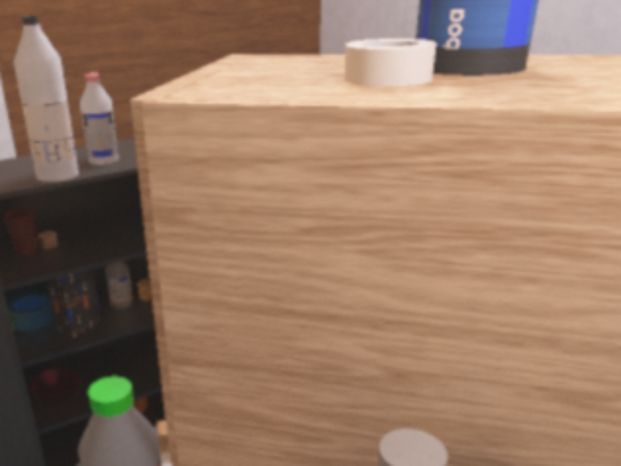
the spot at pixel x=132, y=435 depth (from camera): 0.415 metres.
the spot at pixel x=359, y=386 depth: 0.362 metres.
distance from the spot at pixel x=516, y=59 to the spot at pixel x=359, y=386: 0.210 metres.
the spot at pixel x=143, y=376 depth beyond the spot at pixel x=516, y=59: 1.208 metres.
